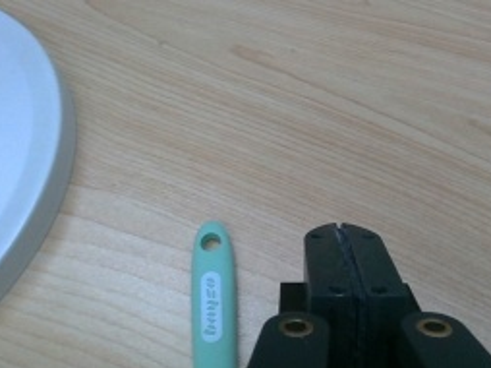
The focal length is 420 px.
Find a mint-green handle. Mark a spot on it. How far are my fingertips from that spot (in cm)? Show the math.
Where the fingertips would meet: pixel (335, 256), depth ≈ 11.2 cm
Mint-green handle: pixel (213, 264), depth ≈ 15.2 cm
Ahead = object depth - fingertip depth = 15.2 - 11.2 = 4.0 cm
Right of the fingertips ≈ -4.1 cm
Down from the fingertips ≈ 0.5 cm
Total distance = √(ahead² + right² + down²) = √(4.0² + (-4.1)² + 0.5²) = 5.7 cm
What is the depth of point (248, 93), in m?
0.19
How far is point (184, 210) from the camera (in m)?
0.17
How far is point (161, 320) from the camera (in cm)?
14.8
